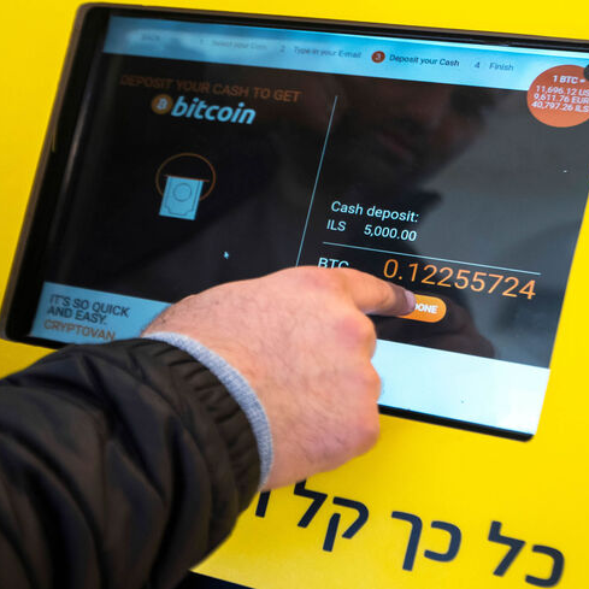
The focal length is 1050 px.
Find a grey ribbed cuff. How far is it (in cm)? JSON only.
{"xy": [234, 390], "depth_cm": 47.0}
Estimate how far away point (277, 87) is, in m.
0.60
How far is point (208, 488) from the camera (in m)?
0.44
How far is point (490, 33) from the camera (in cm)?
56.6
